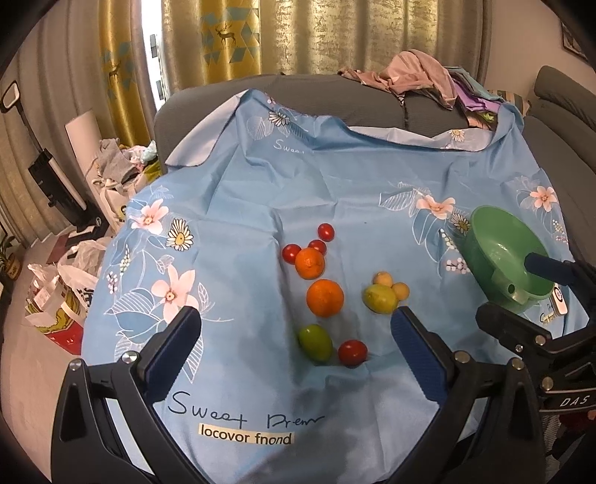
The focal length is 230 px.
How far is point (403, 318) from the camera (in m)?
0.095
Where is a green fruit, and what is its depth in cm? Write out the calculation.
Location: (315, 343)
Endpoints: (302, 351), (330, 337)
Size in the image = sqrt((330 - 302)**2 + (351 - 337)**2) = 31 px
Actual size ~ 3.3 cm
Distance = focal length * actual size / size in the image = 230 * 3.3 / 31 = 24.5 cm
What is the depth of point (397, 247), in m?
0.351
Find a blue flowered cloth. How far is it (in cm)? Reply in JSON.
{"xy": [261, 186], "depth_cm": 45.7}
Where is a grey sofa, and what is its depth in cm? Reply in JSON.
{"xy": [317, 89], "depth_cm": 53.7}
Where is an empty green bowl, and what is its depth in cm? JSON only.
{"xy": [484, 238], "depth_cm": 33.1}
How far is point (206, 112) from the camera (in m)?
0.510
